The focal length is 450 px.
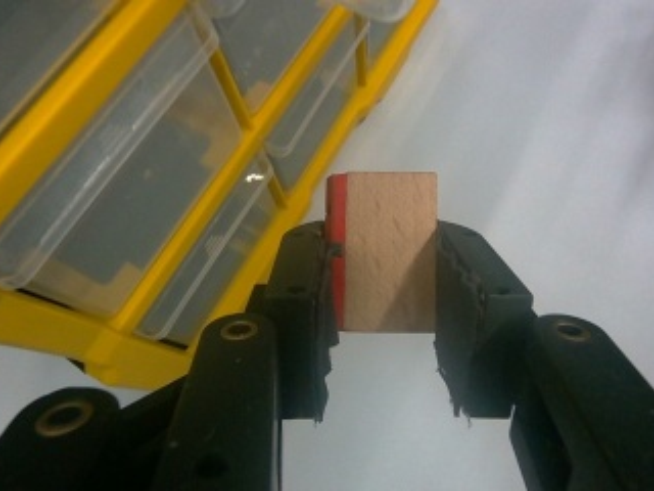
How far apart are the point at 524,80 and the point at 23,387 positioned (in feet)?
1.499

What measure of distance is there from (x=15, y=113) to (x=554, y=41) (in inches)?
16.14

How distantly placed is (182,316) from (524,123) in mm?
298

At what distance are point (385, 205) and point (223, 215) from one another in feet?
0.539

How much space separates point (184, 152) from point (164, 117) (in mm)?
21

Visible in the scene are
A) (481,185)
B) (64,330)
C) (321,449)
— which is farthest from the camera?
(481,185)

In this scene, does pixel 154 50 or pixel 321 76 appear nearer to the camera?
pixel 154 50

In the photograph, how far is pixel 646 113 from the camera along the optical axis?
1.143 ft

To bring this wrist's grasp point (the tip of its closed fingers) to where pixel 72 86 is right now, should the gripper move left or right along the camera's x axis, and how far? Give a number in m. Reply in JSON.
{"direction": "left", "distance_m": 0.089}

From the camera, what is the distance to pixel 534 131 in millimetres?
353

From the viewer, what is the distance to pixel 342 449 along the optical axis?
0.286 meters

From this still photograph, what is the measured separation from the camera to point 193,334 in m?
0.285

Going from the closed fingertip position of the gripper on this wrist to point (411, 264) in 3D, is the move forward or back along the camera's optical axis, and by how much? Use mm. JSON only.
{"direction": "back", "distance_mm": 25}

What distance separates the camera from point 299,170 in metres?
0.319

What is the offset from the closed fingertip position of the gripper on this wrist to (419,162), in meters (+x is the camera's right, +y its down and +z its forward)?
(0.062, -0.074, 0.240)

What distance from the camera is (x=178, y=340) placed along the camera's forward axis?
265 millimetres

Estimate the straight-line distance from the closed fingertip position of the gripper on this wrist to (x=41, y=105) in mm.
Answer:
110

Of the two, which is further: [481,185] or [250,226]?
[481,185]

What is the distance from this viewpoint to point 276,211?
0.320m

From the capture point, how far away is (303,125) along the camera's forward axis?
265 mm

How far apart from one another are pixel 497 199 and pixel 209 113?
22.8 cm

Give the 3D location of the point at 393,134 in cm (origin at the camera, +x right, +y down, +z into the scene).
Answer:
(5.5, -9.2, 36.6)

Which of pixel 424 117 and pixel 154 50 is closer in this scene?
pixel 154 50

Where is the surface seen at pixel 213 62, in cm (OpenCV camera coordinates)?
(-4.9, -7.9, 19.2)

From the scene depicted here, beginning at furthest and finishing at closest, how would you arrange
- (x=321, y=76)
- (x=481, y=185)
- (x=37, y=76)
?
(x=481, y=185) > (x=321, y=76) > (x=37, y=76)

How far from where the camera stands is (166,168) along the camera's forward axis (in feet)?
0.636

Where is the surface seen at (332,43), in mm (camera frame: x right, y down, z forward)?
(3, -120, 264)
